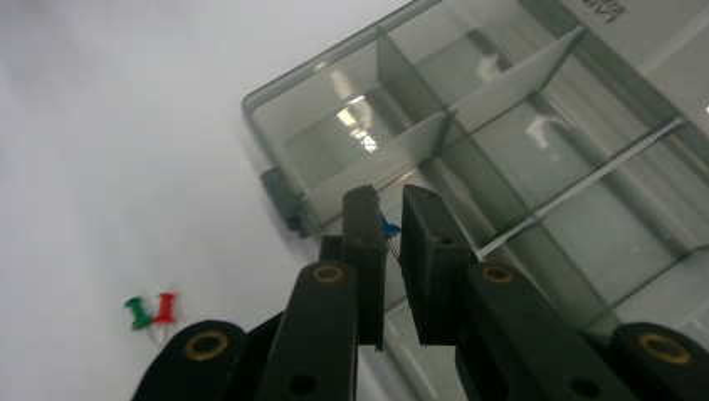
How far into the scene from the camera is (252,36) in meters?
0.200

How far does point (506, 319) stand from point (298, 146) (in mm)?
139

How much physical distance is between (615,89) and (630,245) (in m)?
0.066

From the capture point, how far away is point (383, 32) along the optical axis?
0.146 metres

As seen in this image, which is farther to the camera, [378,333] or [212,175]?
[212,175]

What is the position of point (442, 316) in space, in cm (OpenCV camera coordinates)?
(1.8, 2.4, 7.4)

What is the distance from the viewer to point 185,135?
7.33 inches

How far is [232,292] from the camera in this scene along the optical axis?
16.2 centimetres

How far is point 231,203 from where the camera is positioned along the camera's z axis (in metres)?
0.174

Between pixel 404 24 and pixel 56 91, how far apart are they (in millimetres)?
191

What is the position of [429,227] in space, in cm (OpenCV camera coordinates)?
(1.6, 0.6, 7.6)

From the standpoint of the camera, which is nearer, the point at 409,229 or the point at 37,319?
the point at 409,229

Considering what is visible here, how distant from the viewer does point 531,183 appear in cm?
16.5

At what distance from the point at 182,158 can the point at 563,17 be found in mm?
183

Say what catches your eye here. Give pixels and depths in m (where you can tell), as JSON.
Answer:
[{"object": "red pin", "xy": [165, 307], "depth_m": 0.157}, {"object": "open clear box", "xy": [536, 126]}, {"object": "blue pin", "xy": [388, 227]}, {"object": "green pin", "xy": [136, 311], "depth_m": 0.157}]

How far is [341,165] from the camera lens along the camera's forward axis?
0.569ft

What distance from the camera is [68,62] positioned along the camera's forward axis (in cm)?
20.4

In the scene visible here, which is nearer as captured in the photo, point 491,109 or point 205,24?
point 491,109
